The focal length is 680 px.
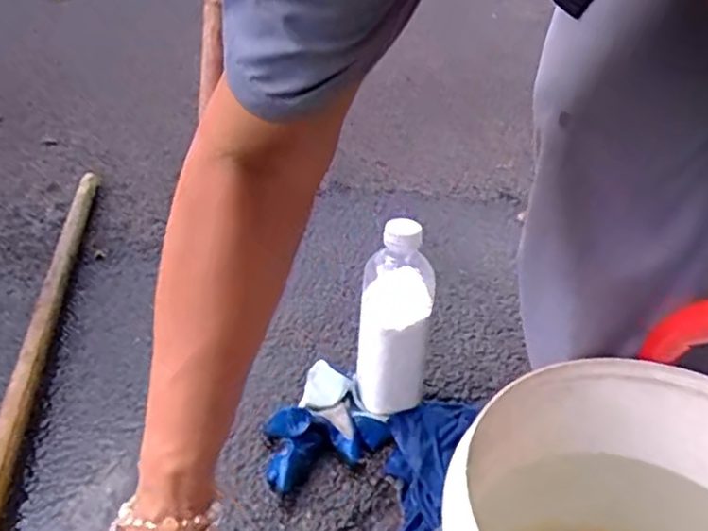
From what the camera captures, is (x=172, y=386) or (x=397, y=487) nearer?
(x=172, y=386)

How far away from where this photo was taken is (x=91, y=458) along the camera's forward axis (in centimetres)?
74.4

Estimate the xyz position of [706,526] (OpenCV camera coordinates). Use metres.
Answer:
(0.314, 0.233, 0.615)

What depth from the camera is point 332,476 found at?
739 millimetres

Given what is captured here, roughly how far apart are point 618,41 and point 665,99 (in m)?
0.05

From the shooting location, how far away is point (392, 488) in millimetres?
725

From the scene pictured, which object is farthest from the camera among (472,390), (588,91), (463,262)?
(463,262)

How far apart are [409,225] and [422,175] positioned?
63.0 cm

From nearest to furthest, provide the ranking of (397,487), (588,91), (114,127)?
(588,91), (397,487), (114,127)

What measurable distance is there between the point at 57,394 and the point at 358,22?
0.68m

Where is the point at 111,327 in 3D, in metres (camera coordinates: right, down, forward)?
(-0.336, 0.086, 0.932)

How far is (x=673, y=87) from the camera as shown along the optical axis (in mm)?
469

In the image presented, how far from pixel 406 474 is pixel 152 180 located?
0.81 meters

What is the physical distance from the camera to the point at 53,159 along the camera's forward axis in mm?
1374

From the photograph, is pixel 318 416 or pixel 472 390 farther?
pixel 472 390

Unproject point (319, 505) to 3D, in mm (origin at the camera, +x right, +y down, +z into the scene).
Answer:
(-36, 251, 707)

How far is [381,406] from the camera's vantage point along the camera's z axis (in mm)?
770

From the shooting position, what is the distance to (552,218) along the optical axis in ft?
1.65

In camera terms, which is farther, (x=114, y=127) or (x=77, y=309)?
(x=114, y=127)

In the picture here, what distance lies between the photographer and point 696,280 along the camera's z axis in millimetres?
528

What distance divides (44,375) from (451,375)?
0.51 m

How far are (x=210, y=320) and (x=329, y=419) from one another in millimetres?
413

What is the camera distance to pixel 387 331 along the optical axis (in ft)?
2.43
